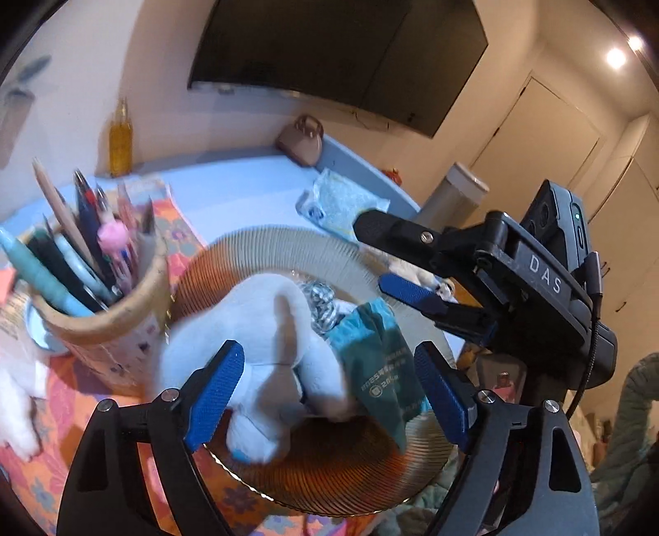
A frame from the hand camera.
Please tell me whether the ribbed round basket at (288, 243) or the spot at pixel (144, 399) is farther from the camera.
ribbed round basket at (288, 243)

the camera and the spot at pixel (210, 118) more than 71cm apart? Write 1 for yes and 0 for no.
0

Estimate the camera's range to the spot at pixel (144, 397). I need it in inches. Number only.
6.1

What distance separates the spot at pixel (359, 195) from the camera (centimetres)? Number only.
39.2

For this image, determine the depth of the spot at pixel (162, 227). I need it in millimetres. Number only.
263

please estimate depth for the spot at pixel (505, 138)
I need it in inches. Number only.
66.2

